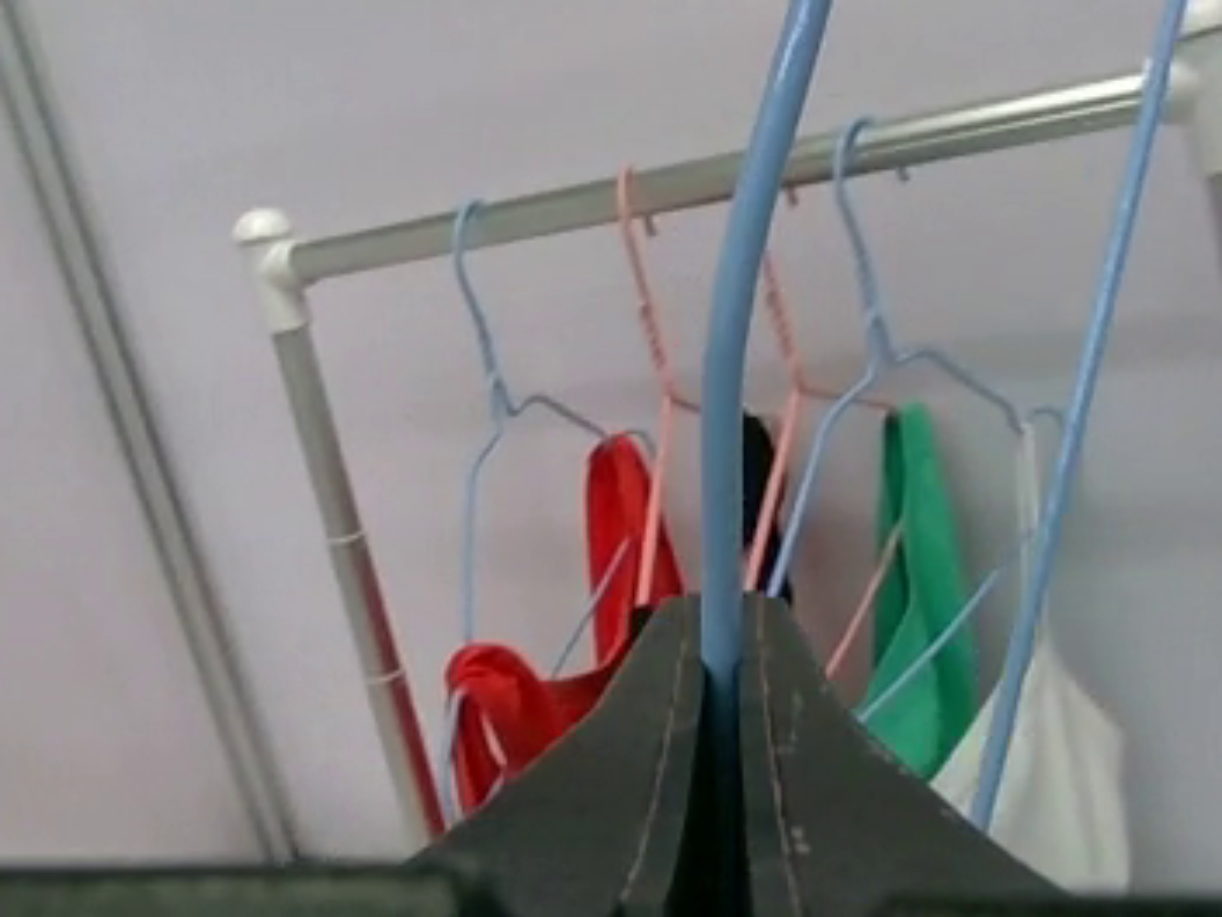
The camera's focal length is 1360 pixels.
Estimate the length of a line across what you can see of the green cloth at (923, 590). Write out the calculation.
True size ≈ 4.6 cm
Endpoints: (880, 590), (966, 590)
Size in the image = 966 − 880 = 86 px
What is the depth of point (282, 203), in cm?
93.2
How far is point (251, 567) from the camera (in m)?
1.07
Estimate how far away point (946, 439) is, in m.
0.78
